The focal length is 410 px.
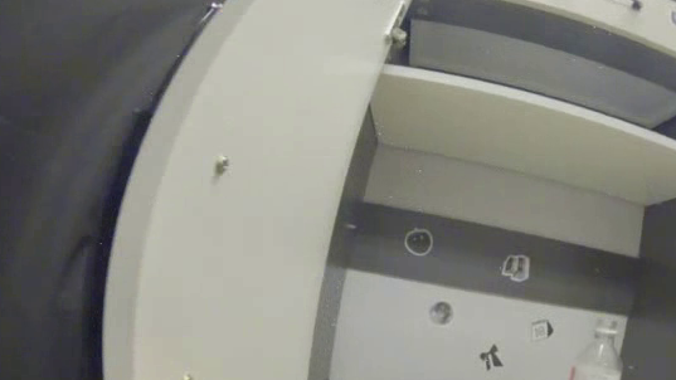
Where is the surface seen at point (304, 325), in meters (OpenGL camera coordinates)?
(-0.034, -0.130, -0.334)

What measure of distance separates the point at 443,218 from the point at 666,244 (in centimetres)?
38.7

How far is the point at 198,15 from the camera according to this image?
3.971ft

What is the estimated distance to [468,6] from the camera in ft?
1.608

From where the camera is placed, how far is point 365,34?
13.43 inches

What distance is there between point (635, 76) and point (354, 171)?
18.09 inches

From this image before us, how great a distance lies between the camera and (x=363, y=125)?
1.713 feet

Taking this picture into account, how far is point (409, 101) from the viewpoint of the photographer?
1.661ft

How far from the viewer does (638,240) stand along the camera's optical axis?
577mm

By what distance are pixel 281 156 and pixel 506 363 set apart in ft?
1.869

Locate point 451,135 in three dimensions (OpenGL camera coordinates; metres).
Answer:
(0.163, 0.096, -0.581)

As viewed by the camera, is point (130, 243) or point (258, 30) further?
point (258, 30)

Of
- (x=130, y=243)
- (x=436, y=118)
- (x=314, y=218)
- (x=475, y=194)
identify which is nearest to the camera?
(x=130, y=243)

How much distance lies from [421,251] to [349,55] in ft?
1.385

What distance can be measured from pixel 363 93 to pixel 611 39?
357 mm

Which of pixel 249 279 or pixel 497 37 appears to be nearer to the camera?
pixel 249 279

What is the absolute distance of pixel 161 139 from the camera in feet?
0.442

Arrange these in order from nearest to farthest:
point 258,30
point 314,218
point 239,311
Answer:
point 258,30
point 239,311
point 314,218

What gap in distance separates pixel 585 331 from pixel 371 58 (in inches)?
23.72

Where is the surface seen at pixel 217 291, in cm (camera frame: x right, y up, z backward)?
(-6.0, -5.0, -18.1)

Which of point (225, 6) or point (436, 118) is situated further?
point (436, 118)

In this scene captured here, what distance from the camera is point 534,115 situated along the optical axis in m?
0.440

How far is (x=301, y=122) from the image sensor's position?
25.6 cm
